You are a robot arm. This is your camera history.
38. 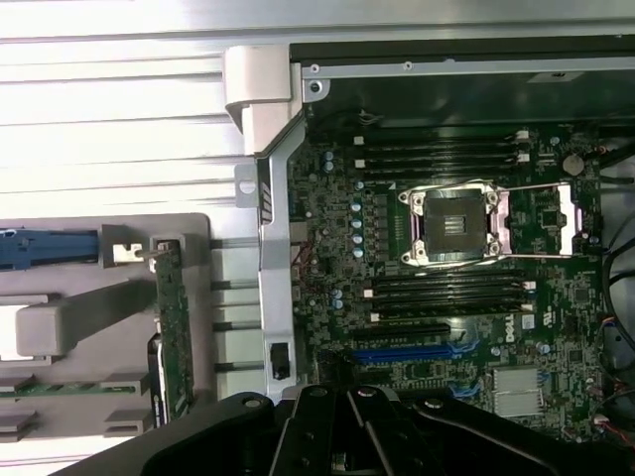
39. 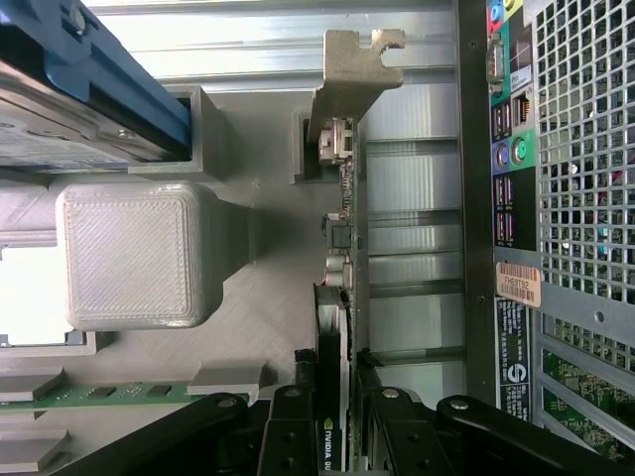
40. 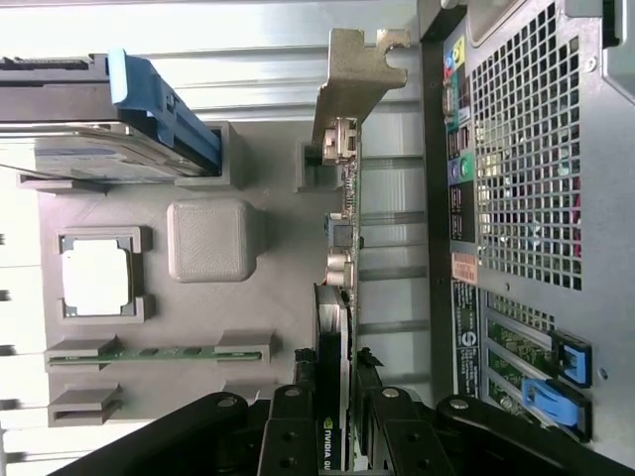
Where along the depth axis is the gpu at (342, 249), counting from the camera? Approximately 15.0 cm.
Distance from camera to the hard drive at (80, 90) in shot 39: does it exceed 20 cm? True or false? False.
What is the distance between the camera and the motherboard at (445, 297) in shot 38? 36.0 cm or so.
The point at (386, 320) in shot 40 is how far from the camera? Somewhere near 28.8 cm.
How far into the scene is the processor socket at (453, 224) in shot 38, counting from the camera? Depth: 35.9 cm.
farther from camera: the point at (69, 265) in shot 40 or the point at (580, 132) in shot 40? The point at (69, 265) in shot 40 is deeper.
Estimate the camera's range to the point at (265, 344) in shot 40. 25.8 cm, roughly.
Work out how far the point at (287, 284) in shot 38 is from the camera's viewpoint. 20.7 cm, roughly.
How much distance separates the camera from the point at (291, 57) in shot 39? Roughly 21.5 cm from the viewpoint.
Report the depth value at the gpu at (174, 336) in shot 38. About 31.3 cm from the camera.
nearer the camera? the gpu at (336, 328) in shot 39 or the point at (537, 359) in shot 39 The gpu at (336, 328) in shot 39 is closest.
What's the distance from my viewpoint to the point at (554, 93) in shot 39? Maybe 15.2 cm.
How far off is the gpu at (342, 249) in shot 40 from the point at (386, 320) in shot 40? About 15.4 cm apart.
